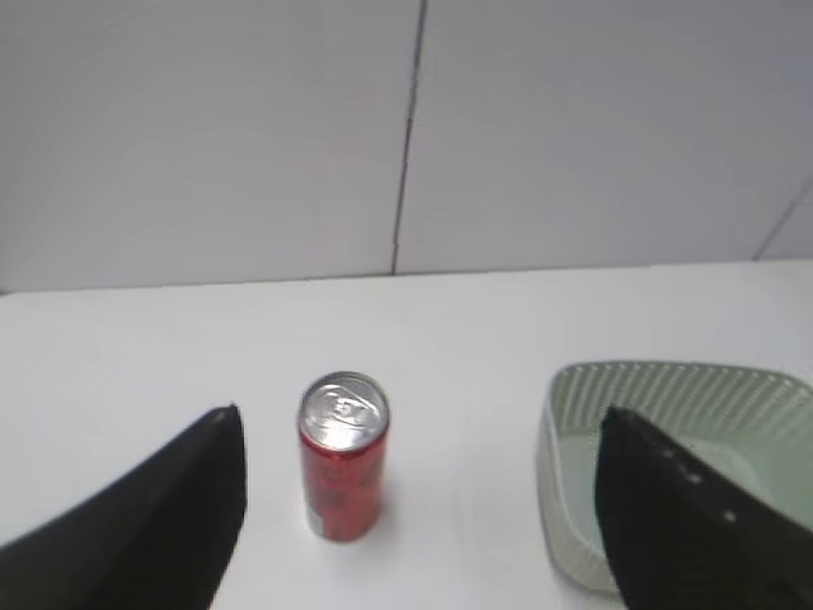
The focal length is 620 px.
- Before the grasp: does the red soda can fit within a 11 centimetres grip aperture?
Options: No | Yes
- Yes
- What distance separates the red soda can from the camera?
Options: 20.8 centimetres | 36.0 centimetres
- 36.0 centimetres
